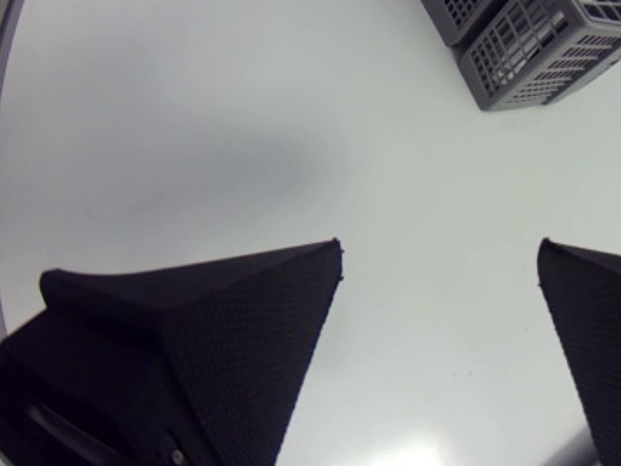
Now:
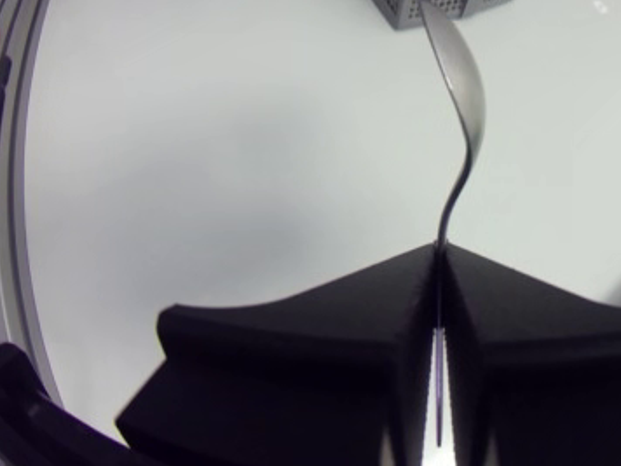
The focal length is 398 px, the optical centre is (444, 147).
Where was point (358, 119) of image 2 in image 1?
[442, 218]
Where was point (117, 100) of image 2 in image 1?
[133, 123]
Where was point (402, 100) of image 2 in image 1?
[485, 199]
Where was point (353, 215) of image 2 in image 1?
[434, 330]
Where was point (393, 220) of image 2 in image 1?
[471, 336]
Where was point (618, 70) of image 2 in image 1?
out of view
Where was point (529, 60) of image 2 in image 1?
[593, 165]
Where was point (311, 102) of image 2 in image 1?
[392, 187]
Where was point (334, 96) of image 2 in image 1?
[417, 185]
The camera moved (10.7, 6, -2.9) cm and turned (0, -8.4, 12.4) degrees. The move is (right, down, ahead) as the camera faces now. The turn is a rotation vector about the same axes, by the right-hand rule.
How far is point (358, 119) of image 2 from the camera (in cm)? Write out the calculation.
In image 1: (442, 218)
Lens distortion: small
Corrected for the turn = (442, 218) rotated by (0, 8.4, -12.4) degrees = (516, 211)
Shift in x = 516 - 358 = 158 px
Pixels from centre = 516 - 444 = 72 px
Depth = (focal length · move right - pixels from centre · move ahead) / shift = (398 · 10.7 - 72 · (-2.9)) / 158 = (4258.6 - (-208.8)) / 158 = 4467.4 / 158 = 28.3 cm
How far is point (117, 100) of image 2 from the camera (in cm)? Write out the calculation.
In image 1: (133, 123)
Lens distortion: too large to triangulate
Depth by eye ≈ 23.5 cm
